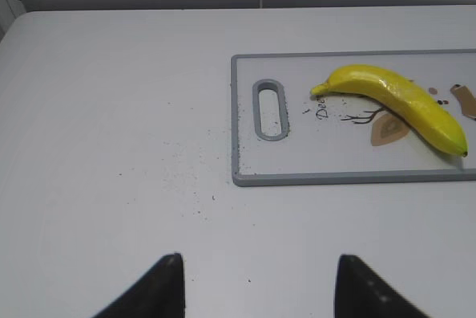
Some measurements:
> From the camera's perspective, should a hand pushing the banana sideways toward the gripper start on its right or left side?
Right.
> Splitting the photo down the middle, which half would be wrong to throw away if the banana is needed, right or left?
Right.
